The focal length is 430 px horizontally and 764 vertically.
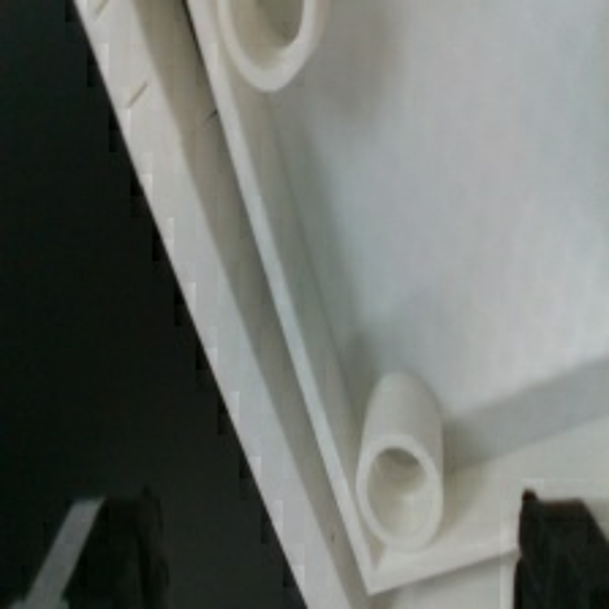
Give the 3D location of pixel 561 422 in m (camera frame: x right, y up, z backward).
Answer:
(0.100, -0.027, -0.171)

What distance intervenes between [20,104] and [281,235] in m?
0.139

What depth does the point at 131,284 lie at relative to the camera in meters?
0.214

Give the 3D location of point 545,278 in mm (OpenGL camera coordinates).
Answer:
(87, 4, -159)

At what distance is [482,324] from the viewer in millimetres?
170

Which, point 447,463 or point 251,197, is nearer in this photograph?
point 251,197

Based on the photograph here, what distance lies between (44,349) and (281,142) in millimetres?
162

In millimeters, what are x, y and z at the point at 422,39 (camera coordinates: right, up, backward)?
(40, 51, -150)

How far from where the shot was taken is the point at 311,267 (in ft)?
0.600

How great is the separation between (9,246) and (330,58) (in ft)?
0.606

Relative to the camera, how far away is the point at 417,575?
0.177 metres

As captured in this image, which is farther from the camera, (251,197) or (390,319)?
(390,319)

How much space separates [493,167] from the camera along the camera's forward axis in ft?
0.506

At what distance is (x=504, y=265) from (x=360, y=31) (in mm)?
73

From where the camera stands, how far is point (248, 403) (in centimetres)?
17.9

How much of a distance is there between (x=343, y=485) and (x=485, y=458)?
0.062m

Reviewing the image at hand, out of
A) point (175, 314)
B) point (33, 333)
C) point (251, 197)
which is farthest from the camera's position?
point (33, 333)

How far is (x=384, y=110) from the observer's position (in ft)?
0.523

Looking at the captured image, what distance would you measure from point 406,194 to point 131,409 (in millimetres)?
162

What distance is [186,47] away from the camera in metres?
0.167

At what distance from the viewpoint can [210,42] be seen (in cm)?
14.4

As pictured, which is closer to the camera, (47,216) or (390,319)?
(390,319)

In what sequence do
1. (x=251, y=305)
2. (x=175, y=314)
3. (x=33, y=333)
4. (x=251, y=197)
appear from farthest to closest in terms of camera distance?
(x=33, y=333)
(x=175, y=314)
(x=251, y=305)
(x=251, y=197)
